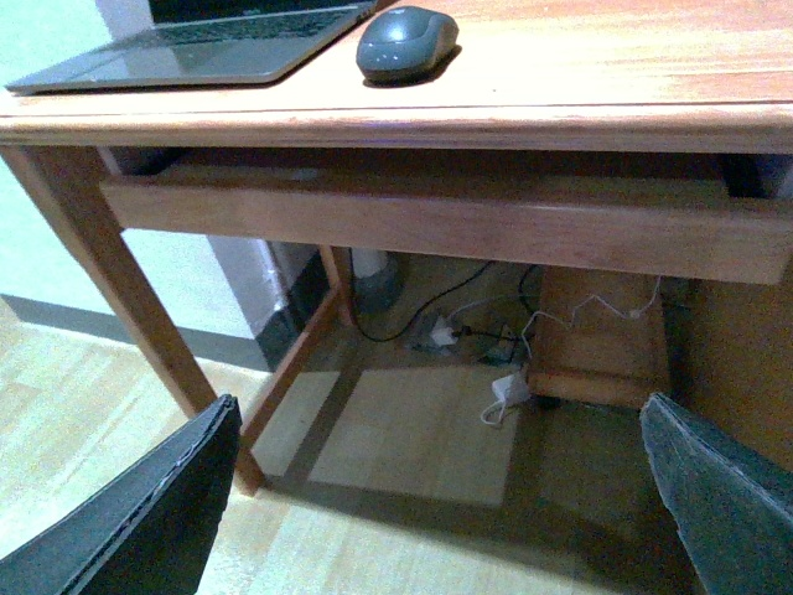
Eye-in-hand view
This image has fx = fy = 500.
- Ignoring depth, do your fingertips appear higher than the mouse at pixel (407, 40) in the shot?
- Nope
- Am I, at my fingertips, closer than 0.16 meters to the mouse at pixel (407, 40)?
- Nope
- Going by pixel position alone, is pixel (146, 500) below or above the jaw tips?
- Below
